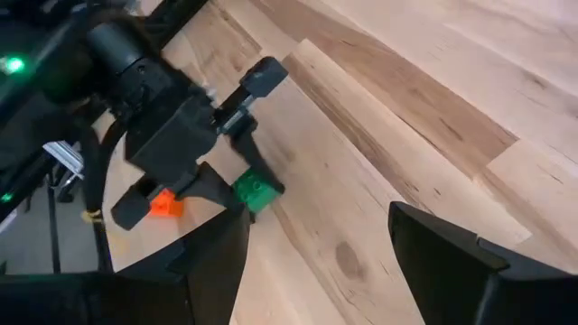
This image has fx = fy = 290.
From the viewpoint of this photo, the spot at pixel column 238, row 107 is 237 millimeters away.
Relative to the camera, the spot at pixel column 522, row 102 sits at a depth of 215 millimeters.
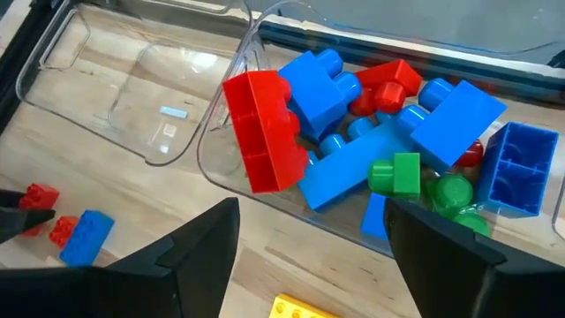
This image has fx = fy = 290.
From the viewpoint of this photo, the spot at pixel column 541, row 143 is 212 millimeters away.
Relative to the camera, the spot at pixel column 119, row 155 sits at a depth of 389 millimeters.
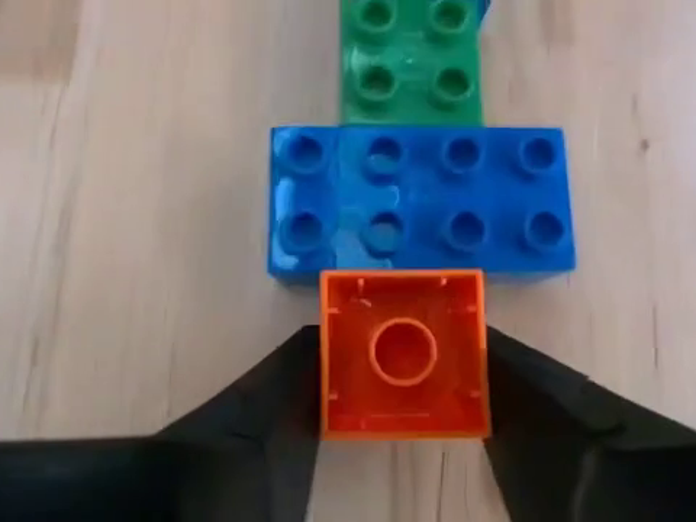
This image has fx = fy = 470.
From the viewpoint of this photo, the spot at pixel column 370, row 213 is 94 millimeters away.
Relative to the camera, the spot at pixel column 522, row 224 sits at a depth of 95 millimeters.
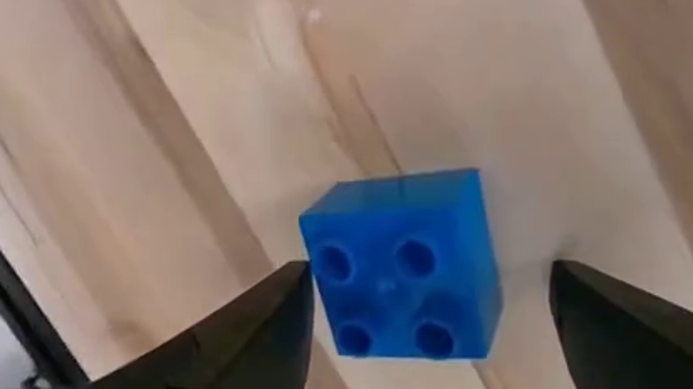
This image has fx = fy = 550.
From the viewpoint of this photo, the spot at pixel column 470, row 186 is 102 millimeters away.
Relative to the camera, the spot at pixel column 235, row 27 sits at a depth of 120 millimeters.
